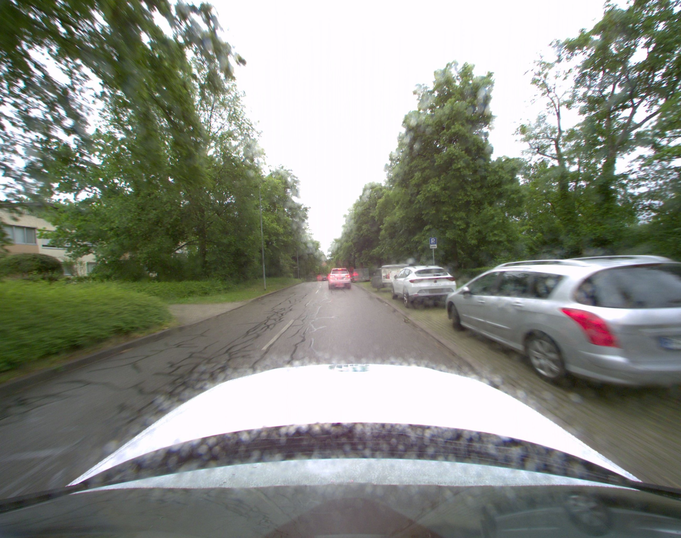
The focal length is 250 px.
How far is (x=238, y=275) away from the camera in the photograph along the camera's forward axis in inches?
756

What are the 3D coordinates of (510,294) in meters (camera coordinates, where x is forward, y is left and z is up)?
(3.94, -2.55, -0.41)

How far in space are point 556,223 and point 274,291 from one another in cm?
2331

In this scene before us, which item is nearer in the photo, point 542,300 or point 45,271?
point 542,300

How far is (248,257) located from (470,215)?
15922mm

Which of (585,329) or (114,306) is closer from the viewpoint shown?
(585,329)

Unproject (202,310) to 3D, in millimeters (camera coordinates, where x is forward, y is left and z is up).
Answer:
(11279, 6312, -1901)

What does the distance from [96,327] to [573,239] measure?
24.6 meters

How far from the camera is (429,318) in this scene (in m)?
7.25

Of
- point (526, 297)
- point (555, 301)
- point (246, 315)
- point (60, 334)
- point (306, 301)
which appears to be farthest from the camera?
point (306, 301)

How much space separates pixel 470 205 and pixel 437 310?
45.2ft

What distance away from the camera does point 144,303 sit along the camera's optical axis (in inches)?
309

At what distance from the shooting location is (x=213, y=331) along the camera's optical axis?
23.7 feet

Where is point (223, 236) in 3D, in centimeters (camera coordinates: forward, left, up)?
(1988, 953, 241)

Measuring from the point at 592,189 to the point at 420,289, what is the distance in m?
21.2

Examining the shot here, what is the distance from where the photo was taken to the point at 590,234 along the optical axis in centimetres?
1720

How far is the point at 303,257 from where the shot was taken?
69.1 meters

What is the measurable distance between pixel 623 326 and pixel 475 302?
2346 millimetres

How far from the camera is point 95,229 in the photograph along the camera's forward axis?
1449 centimetres

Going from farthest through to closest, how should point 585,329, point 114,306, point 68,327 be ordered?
point 114,306, point 68,327, point 585,329

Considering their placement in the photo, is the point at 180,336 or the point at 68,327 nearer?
the point at 68,327

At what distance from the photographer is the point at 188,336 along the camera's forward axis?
6.76 metres

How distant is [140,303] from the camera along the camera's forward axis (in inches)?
300
